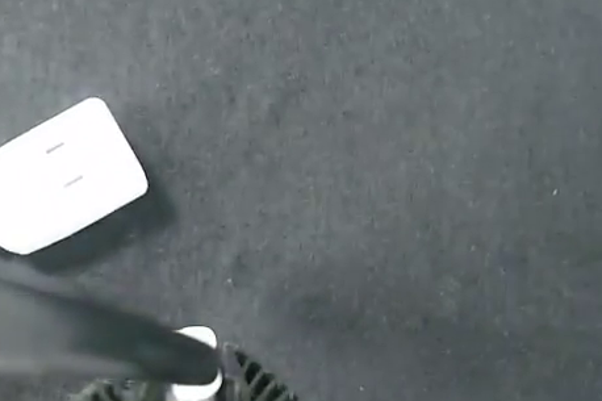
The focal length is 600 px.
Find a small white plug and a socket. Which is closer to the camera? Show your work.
Small white plug: at (188, 397), depth ≈ 12.1 cm
Socket: at (54, 178), depth ≈ 17.4 cm
Compare the depths: 12.1 < 17.4
Closer to the camera: small white plug
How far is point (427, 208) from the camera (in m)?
0.199
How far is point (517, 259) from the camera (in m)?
0.198
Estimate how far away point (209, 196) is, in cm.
19.9
